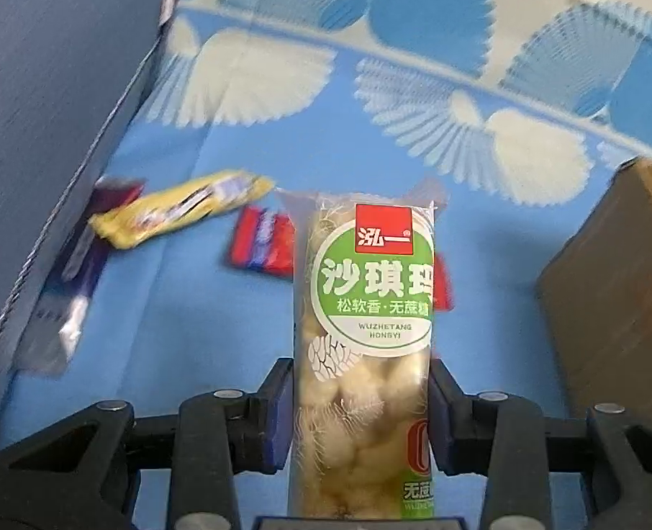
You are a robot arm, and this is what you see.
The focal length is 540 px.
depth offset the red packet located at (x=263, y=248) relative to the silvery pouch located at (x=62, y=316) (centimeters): 6.0
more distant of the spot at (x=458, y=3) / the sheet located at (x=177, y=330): spot at (x=458, y=3)
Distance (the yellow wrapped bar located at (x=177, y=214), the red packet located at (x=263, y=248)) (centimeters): 5.7
